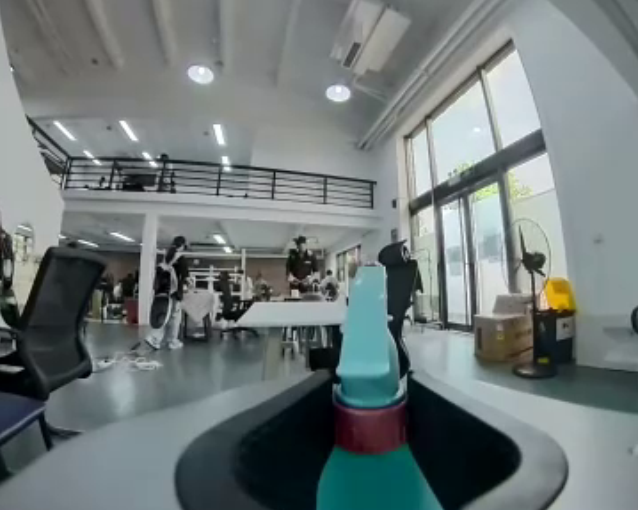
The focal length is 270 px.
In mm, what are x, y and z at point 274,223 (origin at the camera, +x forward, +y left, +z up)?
(5696, 947, 673)

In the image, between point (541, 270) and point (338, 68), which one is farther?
point (338, 68)

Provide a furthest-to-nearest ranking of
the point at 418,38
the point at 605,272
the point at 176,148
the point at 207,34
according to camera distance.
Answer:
the point at 176,148 > the point at 207,34 > the point at 418,38 > the point at 605,272

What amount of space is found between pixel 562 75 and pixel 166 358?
17.723ft

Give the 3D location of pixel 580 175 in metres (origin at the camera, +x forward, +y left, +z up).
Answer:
(1.801, -2.501, 0.786)

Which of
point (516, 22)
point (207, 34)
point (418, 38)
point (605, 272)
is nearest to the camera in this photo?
point (605, 272)

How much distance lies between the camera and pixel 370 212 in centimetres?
621.6

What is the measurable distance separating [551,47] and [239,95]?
6139mm

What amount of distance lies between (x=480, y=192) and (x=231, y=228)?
5183 mm

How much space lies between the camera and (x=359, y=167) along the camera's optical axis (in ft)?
21.084

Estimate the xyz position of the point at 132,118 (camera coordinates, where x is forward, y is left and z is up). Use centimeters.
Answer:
(561.7, 464.1, 323.1)

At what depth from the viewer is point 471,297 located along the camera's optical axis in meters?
3.682

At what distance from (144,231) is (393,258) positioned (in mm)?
5031

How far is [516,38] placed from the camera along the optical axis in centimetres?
227.4

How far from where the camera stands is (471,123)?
3.647 metres

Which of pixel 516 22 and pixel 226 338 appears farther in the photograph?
pixel 226 338

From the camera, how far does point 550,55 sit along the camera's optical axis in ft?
6.127

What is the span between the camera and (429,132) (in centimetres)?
476.2

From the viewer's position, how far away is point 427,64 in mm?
3756

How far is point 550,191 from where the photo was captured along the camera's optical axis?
2411 millimetres

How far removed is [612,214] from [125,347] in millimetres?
5607

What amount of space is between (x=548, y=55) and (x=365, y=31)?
2898 mm
